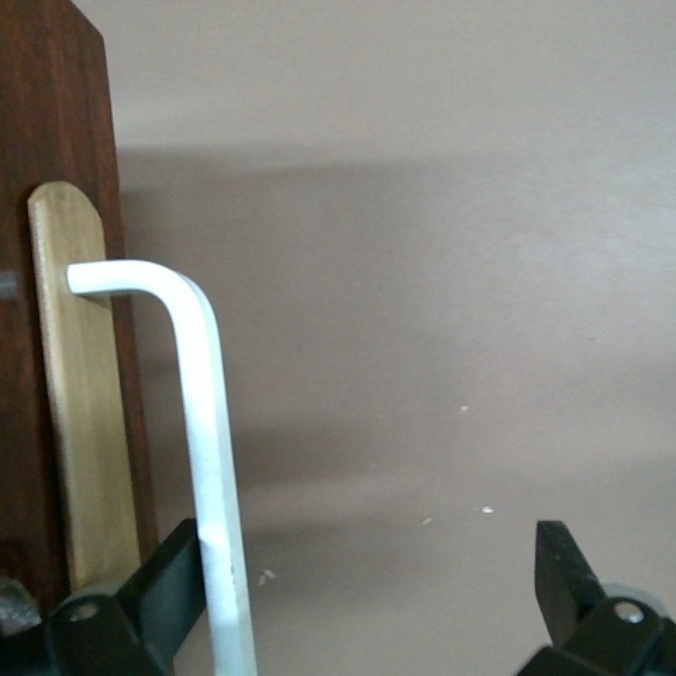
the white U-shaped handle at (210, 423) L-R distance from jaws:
Left 0.038 m.
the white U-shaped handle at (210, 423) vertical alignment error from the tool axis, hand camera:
Up 0.046 m.
